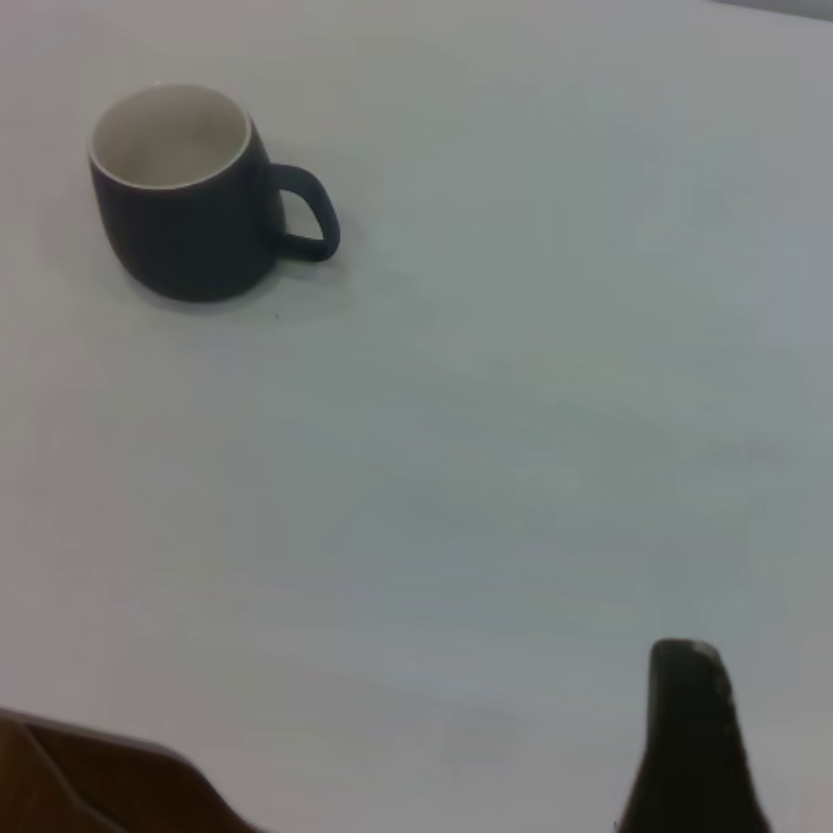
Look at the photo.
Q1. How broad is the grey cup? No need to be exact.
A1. About 0.09 m, judging by the image.

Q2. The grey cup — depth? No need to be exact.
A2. About 0.52 m.

